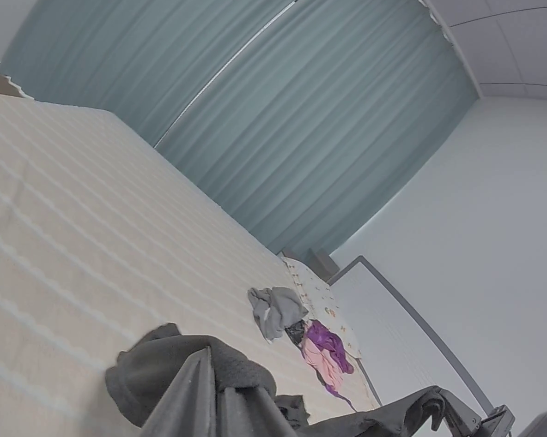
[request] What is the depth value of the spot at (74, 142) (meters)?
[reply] The range from the camera to the spot at (74, 142) is 0.573 m.
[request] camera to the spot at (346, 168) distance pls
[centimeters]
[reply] The spot at (346, 168) has a depth from the camera of 193.4 cm.
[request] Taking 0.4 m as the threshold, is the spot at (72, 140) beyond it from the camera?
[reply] yes
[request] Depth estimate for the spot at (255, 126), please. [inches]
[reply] The spot at (255, 126) is at a depth of 65.9 in.
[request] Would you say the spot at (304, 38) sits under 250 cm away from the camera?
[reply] yes
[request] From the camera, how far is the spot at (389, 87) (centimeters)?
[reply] The z-distance from the camera to the spot at (389, 87) is 177.3 cm.
